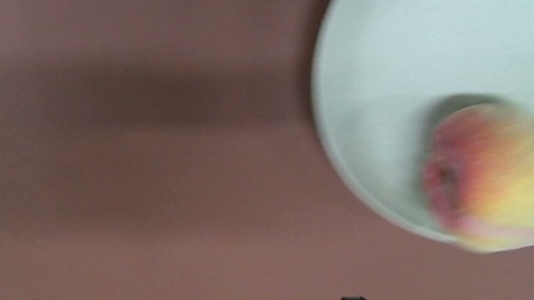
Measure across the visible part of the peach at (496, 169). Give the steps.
Physical size ≈ 7.9 cm
Edges: (475, 105), (522, 245)
Apparent size = √((522 - 475)² + (245 - 105)²) = 148 px
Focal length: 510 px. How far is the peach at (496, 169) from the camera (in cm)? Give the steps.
Depth = focal length × physical size / apparent size = 510 × 7.9 / 148 = 27.2 cm
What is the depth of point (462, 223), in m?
0.272
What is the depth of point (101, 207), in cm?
37.7
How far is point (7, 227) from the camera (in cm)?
39.7
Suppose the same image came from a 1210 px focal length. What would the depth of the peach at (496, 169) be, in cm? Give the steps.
Depth = focal length × physical size / apparent size = 1210 × 7.9 / 148 = 64.6 cm
